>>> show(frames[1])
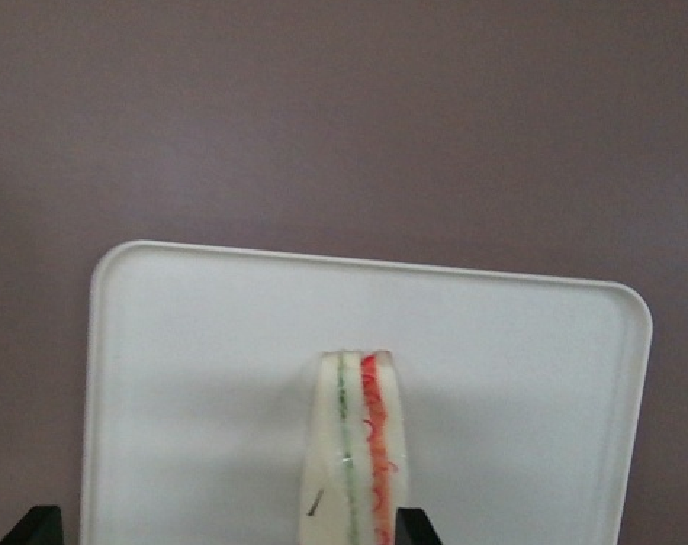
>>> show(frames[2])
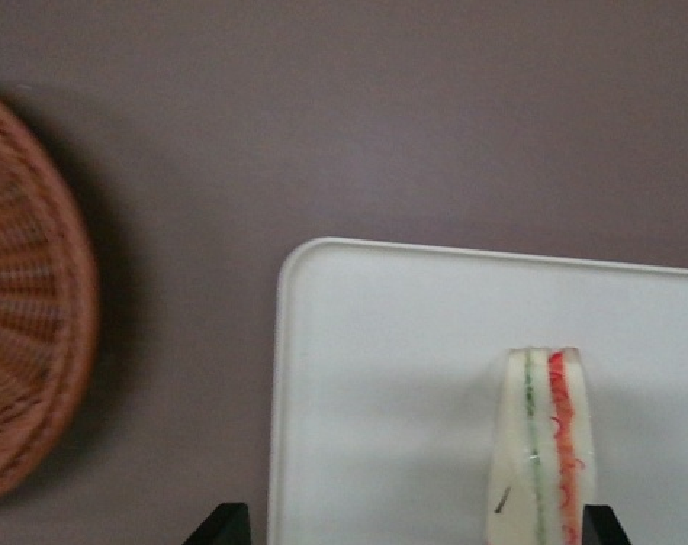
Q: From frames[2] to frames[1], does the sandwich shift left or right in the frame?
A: left
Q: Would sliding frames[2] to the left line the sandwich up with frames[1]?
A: yes
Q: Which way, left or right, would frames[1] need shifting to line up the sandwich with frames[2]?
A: right
